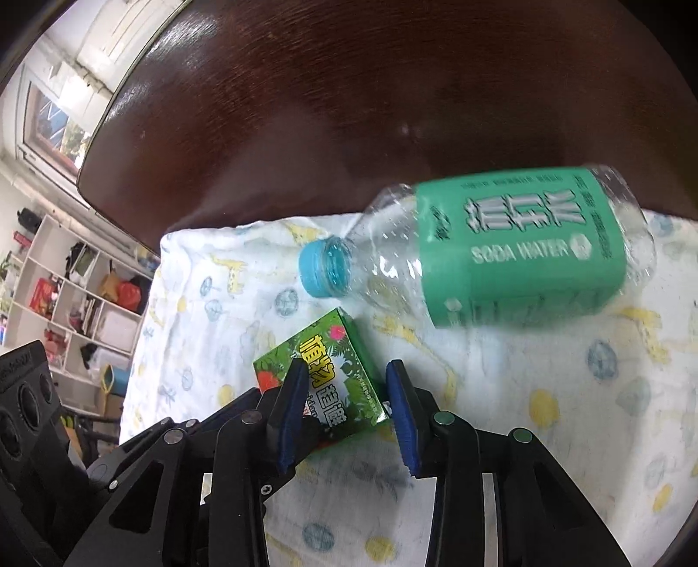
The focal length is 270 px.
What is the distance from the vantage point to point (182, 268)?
0.246 meters

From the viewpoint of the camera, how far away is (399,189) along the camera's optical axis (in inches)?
3.92

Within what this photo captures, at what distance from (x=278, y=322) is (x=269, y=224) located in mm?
63

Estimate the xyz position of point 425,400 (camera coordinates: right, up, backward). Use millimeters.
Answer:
(29, -37, -91)

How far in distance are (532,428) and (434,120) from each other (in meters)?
0.135

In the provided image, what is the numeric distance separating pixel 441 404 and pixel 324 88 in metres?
0.143

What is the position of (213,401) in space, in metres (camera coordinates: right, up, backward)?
(-0.095, -0.074, -0.165)

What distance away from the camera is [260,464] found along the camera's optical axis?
0.063 meters

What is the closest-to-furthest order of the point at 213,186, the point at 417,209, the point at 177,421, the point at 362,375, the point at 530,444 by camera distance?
1. the point at 530,444
2. the point at 417,209
3. the point at 362,375
4. the point at 213,186
5. the point at 177,421

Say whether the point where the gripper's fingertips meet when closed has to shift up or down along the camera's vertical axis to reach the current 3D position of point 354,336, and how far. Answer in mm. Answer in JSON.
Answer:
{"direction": "up", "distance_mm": 18}

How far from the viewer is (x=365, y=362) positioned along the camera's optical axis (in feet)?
0.384

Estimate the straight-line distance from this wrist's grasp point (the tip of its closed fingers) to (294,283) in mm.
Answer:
73

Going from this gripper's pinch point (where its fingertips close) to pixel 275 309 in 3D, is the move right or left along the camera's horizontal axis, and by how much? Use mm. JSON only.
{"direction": "left", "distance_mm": 48}

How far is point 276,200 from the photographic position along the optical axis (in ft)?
0.518

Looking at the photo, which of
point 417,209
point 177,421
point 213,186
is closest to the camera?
point 417,209

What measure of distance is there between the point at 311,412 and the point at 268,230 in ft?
0.367

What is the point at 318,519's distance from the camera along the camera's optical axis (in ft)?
0.347

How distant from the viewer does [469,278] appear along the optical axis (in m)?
0.076

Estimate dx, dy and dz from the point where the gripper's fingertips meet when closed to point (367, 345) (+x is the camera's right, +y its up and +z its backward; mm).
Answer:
(9, 12, -6)

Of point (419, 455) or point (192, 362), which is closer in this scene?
point (419, 455)

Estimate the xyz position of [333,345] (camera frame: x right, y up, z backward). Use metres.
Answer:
(-0.006, -0.021, -0.121)

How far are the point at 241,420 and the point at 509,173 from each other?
0.127 meters

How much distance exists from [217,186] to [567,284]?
19.1 cm

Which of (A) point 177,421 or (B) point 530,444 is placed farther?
(A) point 177,421

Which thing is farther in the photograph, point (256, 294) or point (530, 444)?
point (256, 294)

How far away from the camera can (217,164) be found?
13.3cm

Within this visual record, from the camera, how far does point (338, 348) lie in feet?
0.390
